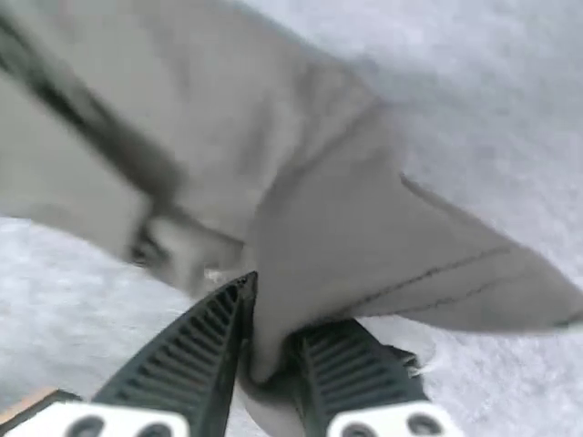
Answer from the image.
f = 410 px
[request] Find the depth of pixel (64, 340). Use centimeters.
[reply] approx. 24.9 cm
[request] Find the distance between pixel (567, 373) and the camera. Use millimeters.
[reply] approx. 273 mm
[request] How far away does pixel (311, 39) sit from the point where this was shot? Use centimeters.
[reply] approx. 19.4 cm
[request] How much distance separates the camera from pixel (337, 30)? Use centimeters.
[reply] approx. 19.3 cm
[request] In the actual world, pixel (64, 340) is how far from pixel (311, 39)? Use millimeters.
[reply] approx. 224 mm
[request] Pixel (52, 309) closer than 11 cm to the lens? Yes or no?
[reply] no
